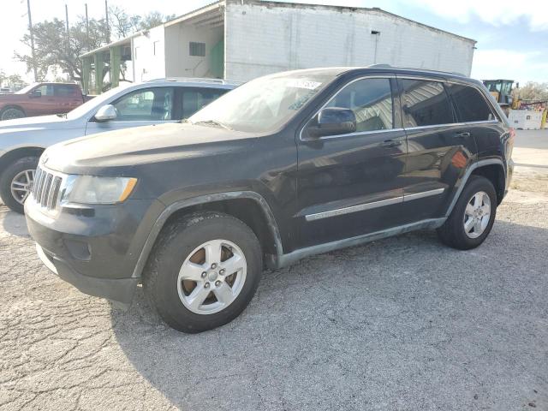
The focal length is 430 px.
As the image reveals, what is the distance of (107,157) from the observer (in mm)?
2646

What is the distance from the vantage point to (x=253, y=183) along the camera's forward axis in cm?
286

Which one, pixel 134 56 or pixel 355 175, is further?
pixel 134 56

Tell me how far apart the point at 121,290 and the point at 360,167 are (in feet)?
6.52

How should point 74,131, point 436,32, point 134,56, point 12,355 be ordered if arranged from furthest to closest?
point 134,56 → point 436,32 → point 74,131 → point 12,355

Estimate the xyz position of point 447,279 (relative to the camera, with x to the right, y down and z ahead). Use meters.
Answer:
(1.56, 0.67, 3.86)

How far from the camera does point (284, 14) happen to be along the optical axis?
2045 centimetres

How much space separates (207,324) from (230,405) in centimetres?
69

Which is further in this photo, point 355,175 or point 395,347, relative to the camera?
point 355,175

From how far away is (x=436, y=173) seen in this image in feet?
13.2

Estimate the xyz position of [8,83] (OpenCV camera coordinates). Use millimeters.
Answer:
(-38719, -17770, 62531)

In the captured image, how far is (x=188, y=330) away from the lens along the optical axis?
283 cm

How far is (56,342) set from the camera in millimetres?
2779

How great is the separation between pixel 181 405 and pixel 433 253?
314 cm

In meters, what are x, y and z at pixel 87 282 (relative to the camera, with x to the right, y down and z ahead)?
(-1.12, 0.46, 2.59)

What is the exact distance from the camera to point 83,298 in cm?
336

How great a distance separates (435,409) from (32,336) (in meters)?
2.52

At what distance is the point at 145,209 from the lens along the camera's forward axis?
2525 mm

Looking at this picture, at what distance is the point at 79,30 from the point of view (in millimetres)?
48750

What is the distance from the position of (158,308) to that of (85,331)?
0.61m

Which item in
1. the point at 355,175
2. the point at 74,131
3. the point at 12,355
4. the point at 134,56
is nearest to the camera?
the point at 12,355

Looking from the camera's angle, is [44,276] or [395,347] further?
[44,276]

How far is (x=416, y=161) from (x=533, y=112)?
2887 cm
